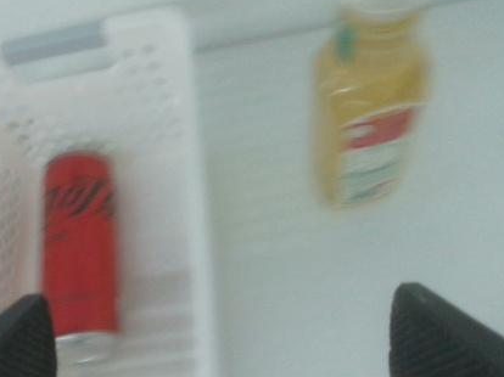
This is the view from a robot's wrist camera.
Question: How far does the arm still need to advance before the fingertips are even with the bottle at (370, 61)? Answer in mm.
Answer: 193 mm.

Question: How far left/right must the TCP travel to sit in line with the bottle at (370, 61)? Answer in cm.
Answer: Right: 8.3 cm.

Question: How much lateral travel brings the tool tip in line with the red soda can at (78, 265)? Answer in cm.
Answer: Left: 8.7 cm.

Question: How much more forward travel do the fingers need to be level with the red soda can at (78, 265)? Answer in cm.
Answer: 22.3 cm.

